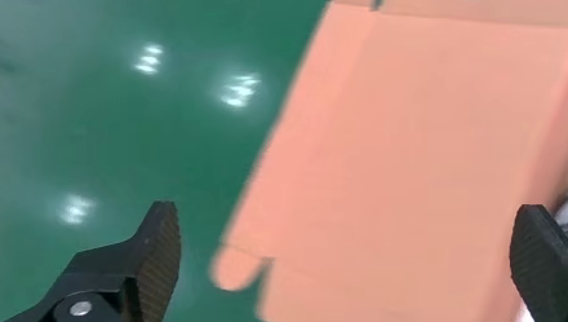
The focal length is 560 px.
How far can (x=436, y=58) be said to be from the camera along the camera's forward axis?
0.415m

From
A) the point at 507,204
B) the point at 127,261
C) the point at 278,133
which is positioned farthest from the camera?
the point at 278,133

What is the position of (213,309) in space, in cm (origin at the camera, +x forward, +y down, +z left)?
(51.5, 13.7, 6.4)

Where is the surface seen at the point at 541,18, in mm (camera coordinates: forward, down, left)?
(372, -95, -173)

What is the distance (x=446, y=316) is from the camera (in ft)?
1.186

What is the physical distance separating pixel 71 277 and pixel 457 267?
295mm

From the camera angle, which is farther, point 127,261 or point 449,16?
point 449,16

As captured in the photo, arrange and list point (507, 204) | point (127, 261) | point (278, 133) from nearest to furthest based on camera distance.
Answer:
point (127, 261)
point (507, 204)
point (278, 133)

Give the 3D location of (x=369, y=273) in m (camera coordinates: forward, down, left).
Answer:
(0.402, 0.082, -0.063)

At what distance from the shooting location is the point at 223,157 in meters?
0.548

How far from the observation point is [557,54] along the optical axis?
35.7 centimetres

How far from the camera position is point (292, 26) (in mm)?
550

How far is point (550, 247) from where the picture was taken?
0.130 meters

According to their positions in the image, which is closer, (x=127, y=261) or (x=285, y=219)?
(x=127, y=261)

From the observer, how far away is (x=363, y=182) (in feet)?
1.385

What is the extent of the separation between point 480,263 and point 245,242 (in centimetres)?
20.6

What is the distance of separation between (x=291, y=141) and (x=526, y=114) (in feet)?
0.641

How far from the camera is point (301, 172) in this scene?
461mm

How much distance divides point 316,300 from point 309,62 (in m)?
0.210

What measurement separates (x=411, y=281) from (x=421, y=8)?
21.1 centimetres

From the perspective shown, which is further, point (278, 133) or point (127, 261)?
point (278, 133)

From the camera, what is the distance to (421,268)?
37.8 cm

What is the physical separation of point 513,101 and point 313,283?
19.7cm
